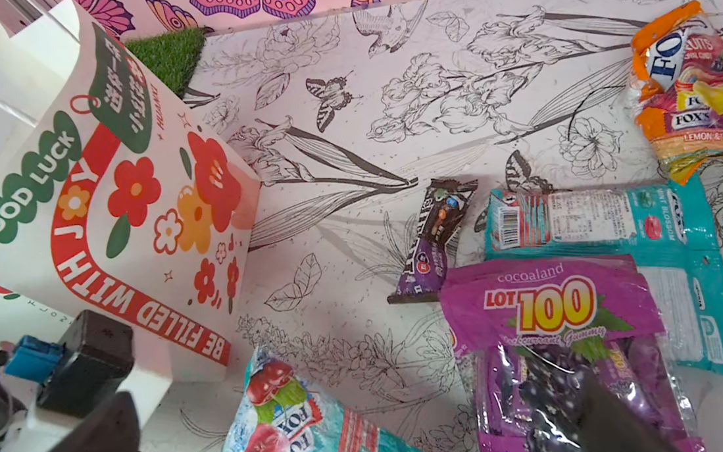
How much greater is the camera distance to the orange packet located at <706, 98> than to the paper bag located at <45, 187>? 93 millimeters.
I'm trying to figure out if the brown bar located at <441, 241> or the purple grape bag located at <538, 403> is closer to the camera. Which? The purple grape bag.
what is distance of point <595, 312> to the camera 273 millimeters.
